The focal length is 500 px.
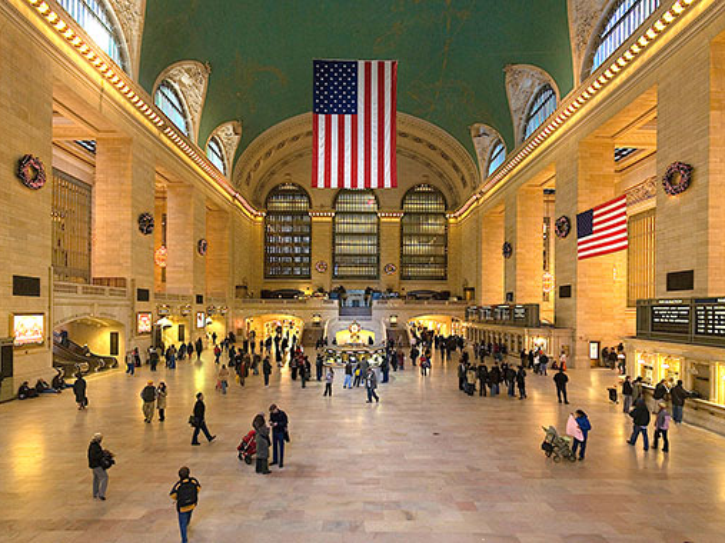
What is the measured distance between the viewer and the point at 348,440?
33.3ft

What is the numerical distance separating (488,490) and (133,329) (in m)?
19.2

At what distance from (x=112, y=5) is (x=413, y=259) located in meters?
35.3

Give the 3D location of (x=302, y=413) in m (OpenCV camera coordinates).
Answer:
(-1.52, 3.59, 12.61)

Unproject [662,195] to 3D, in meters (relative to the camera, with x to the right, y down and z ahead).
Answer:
(9.59, -2.44, 16.16)

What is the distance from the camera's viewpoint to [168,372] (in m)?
20.4

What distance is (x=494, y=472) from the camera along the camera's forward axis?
8318 millimetres

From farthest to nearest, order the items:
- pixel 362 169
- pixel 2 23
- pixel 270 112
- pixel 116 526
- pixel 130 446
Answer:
pixel 270 112 → pixel 362 169 → pixel 2 23 → pixel 130 446 → pixel 116 526

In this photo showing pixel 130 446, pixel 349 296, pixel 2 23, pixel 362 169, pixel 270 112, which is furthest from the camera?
pixel 349 296

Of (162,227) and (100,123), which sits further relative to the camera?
(162,227)

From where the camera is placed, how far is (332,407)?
1337 centimetres

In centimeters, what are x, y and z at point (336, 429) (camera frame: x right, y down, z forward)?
(-57, 349, 1107)

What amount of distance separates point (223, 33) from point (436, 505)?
87.7 ft

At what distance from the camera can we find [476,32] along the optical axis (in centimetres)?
2690

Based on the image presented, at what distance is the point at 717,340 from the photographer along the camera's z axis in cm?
1189

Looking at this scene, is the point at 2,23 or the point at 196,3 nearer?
the point at 2,23

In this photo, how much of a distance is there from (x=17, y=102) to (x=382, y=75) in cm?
1264

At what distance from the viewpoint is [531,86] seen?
28629mm

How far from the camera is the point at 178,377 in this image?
18.6m

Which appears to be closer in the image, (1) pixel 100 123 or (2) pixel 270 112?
(1) pixel 100 123

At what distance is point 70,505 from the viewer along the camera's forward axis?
682cm

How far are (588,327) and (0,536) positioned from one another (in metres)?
21.9

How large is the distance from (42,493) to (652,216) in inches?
1204
